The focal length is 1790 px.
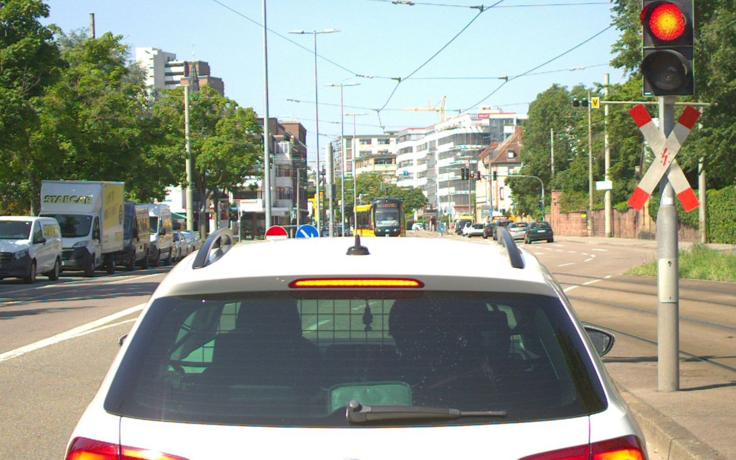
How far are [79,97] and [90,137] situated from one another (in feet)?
5.34

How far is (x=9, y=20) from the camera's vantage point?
189ft

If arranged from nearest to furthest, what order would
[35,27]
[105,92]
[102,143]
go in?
[35,27] < [105,92] < [102,143]

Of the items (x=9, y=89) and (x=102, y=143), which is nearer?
(x=9, y=89)

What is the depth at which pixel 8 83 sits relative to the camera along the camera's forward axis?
55.0 m

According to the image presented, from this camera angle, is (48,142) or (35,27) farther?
(48,142)

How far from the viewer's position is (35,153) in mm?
66012

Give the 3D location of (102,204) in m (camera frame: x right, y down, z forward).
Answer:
(-8.71, -0.82, 59.01)

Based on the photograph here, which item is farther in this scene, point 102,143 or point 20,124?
point 102,143

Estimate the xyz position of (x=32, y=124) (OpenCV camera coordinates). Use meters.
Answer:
(-10.59, -3.31, 56.73)

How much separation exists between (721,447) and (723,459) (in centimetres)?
49

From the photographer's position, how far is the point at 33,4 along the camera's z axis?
181ft

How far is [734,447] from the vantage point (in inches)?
412

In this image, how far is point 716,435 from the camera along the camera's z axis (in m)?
11.1

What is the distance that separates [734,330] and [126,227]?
41.7 m

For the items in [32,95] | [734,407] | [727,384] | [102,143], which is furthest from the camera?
[102,143]

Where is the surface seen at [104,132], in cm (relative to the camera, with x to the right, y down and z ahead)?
(-956, -352, 6511)

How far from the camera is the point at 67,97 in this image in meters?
63.2

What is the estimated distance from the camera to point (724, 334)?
20426 millimetres

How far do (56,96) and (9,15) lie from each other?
13.9ft

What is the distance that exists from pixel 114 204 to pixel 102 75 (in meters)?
8.23

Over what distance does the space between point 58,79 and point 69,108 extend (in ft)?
22.8

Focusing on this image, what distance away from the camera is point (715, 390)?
1400cm
